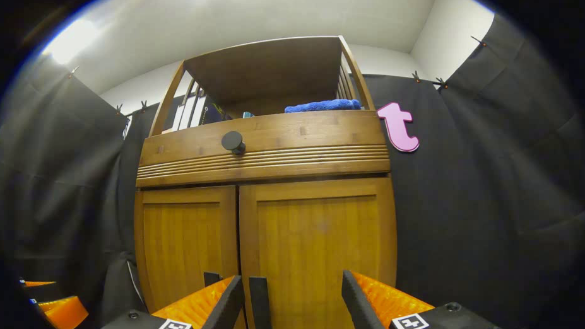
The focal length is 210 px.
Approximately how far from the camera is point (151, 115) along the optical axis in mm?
1060

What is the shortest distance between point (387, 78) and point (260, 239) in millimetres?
1278

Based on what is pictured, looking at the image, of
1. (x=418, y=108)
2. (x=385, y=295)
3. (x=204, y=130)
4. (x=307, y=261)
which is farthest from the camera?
(x=418, y=108)

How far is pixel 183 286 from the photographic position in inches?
13.03

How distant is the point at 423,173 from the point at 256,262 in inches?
36.23

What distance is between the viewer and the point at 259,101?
88.4 centimetres

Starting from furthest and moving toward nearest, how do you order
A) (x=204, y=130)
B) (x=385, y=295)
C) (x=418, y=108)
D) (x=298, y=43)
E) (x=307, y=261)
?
(x=418, y=108)
(x=298, y=43)
(x=204, y=130)
(x=307, y=261)
(x=385, y=295)

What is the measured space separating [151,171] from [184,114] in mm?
239

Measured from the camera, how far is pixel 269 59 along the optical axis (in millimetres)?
667

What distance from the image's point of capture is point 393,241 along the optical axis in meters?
0.302

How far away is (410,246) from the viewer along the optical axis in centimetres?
75.7

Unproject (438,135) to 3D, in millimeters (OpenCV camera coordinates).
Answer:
(819, -214, 919)

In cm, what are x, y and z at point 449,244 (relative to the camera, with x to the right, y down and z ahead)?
(80.0, 42.1, 71.8)

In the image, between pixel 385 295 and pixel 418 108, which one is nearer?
pixel 385 295

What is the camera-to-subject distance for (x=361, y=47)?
1729 mm

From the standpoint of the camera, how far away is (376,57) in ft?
5.436

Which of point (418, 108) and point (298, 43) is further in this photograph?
point (418, 108)

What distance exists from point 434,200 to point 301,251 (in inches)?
33.33

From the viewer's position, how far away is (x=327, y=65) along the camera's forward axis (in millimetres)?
701

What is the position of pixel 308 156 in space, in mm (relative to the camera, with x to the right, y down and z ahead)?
(29, -17, 375)

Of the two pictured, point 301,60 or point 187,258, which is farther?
point 301,60

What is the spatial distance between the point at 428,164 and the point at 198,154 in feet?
3.344

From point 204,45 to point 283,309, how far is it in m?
2.247
